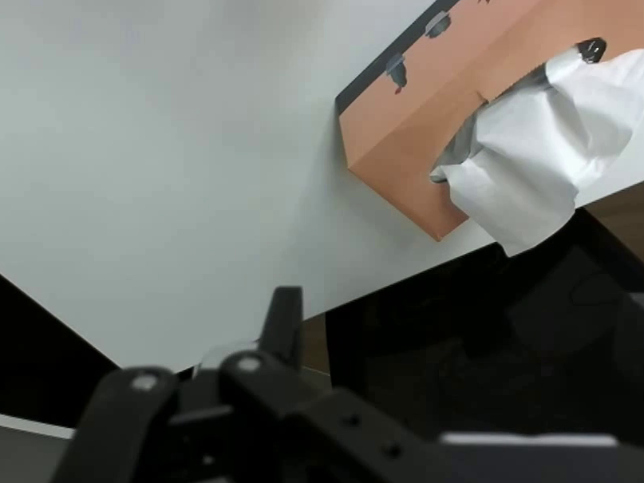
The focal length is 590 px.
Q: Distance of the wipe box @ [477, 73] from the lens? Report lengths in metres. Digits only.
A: 0.411
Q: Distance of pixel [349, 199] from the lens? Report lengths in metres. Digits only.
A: 0.630
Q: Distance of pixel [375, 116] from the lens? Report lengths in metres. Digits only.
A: 0.467
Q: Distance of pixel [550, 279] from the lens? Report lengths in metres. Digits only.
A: 0.743
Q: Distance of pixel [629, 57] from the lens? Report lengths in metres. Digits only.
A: 0.358
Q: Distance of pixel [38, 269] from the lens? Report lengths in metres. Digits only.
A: 0.666
